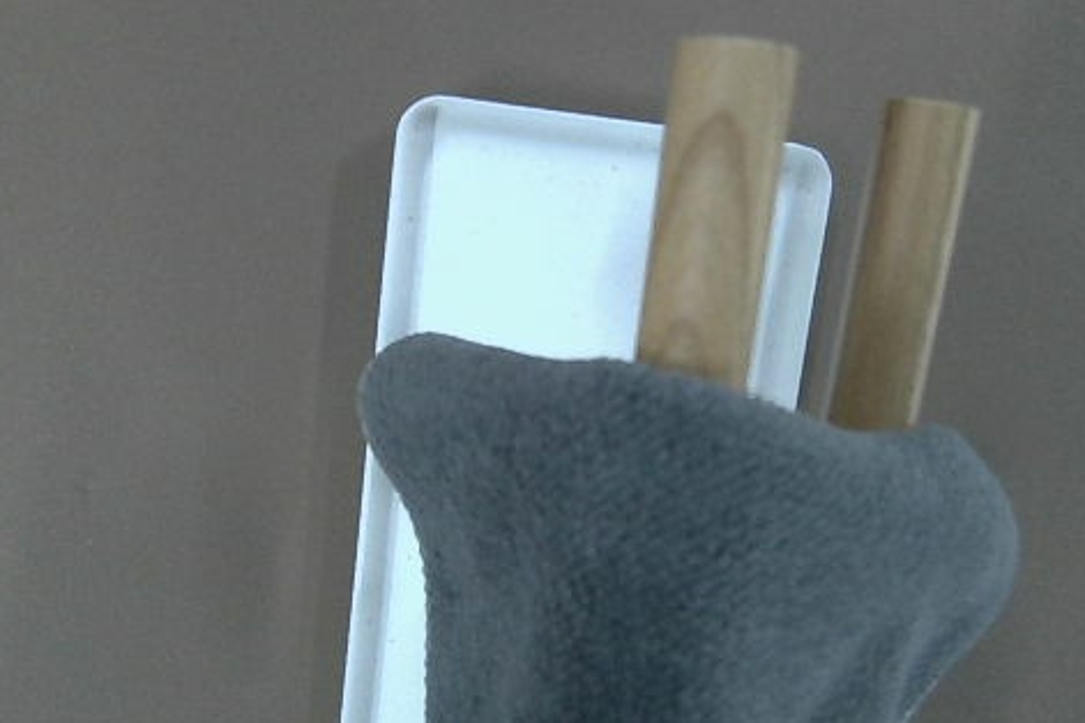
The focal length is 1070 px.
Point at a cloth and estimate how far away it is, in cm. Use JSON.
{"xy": [701, 590], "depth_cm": 11.9}
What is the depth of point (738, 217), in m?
0.14
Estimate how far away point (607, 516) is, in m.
0.12
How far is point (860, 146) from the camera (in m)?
0.27
